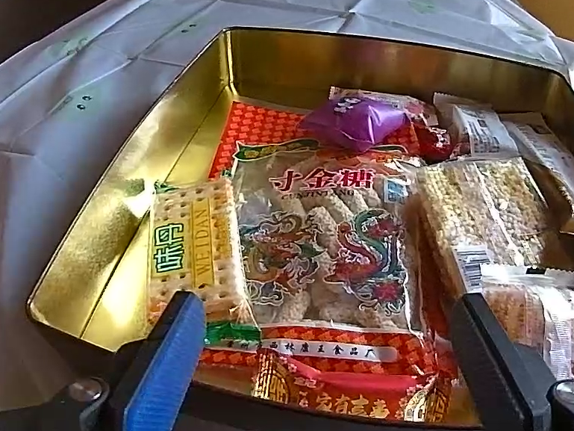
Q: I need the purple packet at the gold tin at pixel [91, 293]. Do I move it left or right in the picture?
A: left
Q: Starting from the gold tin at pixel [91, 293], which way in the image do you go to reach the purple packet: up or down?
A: up
